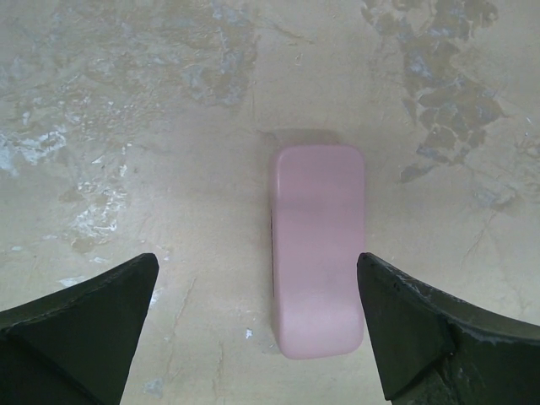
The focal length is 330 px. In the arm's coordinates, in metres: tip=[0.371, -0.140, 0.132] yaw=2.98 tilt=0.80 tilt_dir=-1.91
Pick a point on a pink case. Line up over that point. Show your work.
Pink case: at (317, 196)
Where the gripper would land: (237, 230)
Offset right in the image ≈ 0.055 m
Offset up in the image ≈ 0.027 m
Image right, in the arm's axes = (cos(yaw), sin(yaw)) = (cos(2.98), sin(2.98)) = (-0.987, 0.161)
Image up, in the arm's axes = (-sin(yaw), cos(yaw)) = (-0.161, -0.987)
Move = offset right * image right + offset up * image up = 0.055 * (-0.987, 0.161) + 0.027 * (-0.161, -0.987) = (-0.059, -0.018) m
Goal = tip + move = (0.371, -0.140) + (-0.059, -0.018) = (0.312, -0.158) m
Length of the move = sqrt((-0.059)^2 + (-0.018)^2) = 0.062 m
Lined up before moving (within 0.02 m)? 0.062 >= 0.02, so no
